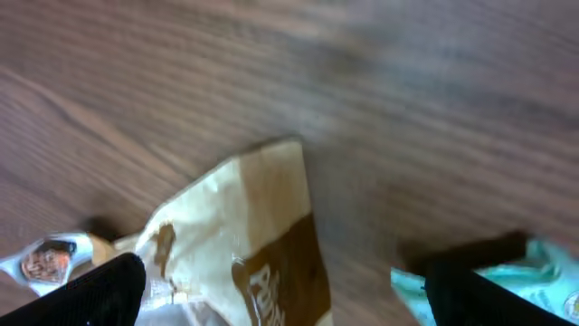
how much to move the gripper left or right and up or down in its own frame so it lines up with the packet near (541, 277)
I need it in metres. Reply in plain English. The in-plane displacement from the gripper axis to the packet near (541, 277) amounts to 0.115 m to the right and 0.031 m down.
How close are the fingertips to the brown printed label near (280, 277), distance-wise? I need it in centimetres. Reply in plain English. The Euclidean distance from the gripper fingertips to the brown printed label near (280, 277) is 5.5 cm.
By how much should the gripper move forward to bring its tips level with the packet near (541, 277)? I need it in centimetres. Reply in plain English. Projected onto the approach axis, the distance from the fingertips to the packet near (541, 277) comes to 2.7 cm.
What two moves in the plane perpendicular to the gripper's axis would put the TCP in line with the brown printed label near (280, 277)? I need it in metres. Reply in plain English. The in-plane displacement from the gripper axis to the brown printed label near (280, 277) amounts to 0.003 m to the left and 0.041 m down.
